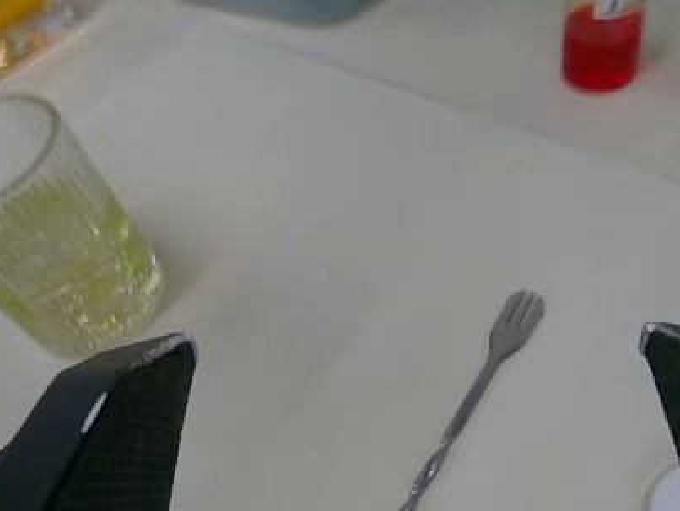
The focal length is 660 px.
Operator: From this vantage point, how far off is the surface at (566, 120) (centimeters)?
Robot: The depth is 31.7 centimeters.
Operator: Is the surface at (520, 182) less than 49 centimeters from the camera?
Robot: Yes.
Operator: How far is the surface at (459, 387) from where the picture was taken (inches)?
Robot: 9.5 inches.
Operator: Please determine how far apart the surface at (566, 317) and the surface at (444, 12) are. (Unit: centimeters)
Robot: ~22.1 centimeters
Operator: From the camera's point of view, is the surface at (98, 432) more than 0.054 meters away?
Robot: Yes.
